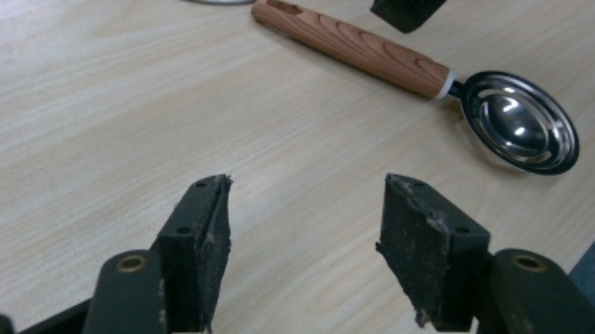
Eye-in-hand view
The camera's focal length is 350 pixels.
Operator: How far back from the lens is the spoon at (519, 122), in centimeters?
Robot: 21.0 cm
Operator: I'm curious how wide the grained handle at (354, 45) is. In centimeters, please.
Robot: 2.1 cm
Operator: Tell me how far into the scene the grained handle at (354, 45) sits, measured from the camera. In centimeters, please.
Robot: 20.3 cm
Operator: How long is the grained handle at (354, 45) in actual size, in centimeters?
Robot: 12.5 cm
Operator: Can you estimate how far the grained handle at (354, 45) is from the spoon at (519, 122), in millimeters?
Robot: 111 mm
